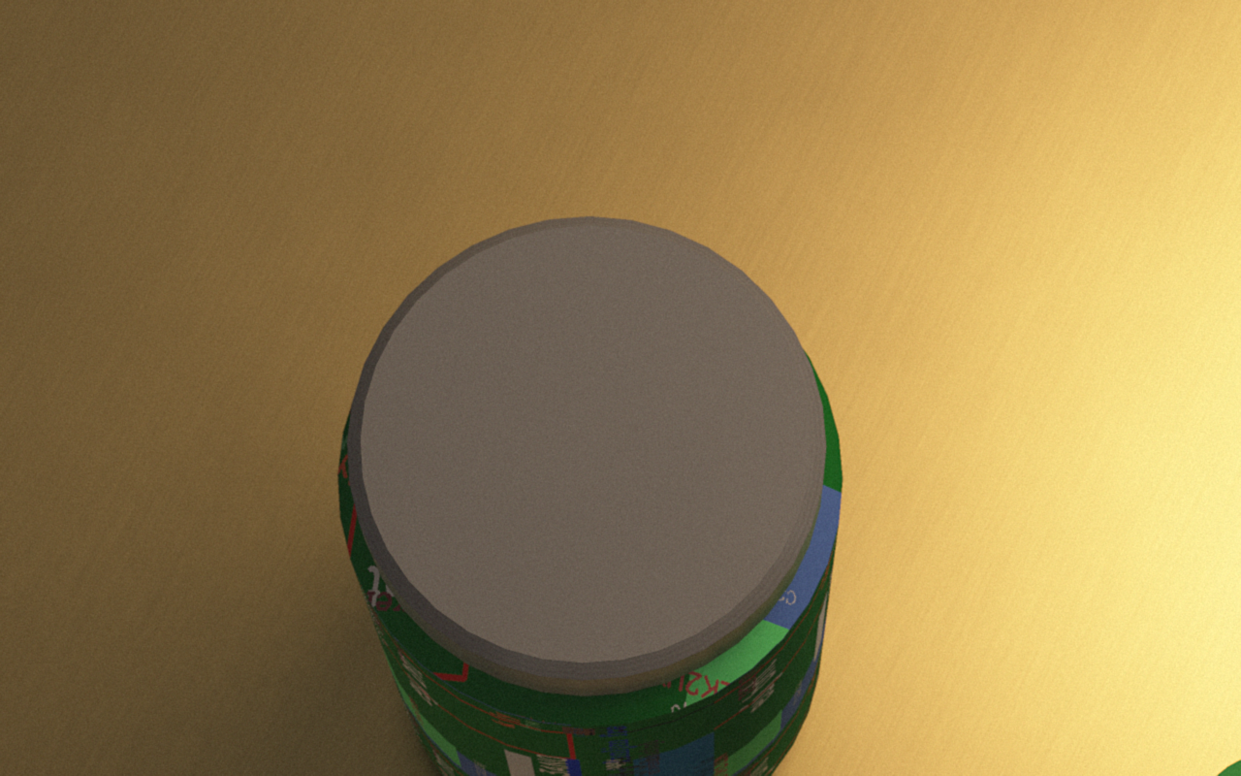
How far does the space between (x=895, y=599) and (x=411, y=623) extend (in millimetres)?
142

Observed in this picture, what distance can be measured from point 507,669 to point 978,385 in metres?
0.17

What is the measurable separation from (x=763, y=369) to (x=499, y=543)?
0.143 ft

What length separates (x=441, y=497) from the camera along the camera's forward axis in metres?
0.56

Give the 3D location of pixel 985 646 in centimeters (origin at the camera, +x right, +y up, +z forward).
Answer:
(6.1, -4.3, 69.3)

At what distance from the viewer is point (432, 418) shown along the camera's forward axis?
56.6 centimetres

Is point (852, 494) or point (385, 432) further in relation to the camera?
point (852, 494)

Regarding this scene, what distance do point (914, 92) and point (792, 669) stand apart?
0.475 ft

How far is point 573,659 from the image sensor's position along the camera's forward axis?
0.56 m

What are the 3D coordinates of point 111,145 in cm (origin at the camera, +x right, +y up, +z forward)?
(-8.9, 4.2, 72.0)

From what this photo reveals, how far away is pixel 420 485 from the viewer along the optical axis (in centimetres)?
56.3

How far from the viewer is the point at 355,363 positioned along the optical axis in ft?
2.33

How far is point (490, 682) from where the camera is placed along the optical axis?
1.881ft

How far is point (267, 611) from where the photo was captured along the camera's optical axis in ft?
2.29

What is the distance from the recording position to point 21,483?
704 millimetres

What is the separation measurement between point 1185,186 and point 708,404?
176mm

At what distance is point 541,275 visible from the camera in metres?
0.57

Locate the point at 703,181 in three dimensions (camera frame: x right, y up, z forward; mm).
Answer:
(14, 36, 716)

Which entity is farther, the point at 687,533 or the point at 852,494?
the point at 852,494

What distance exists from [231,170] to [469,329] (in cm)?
16.0
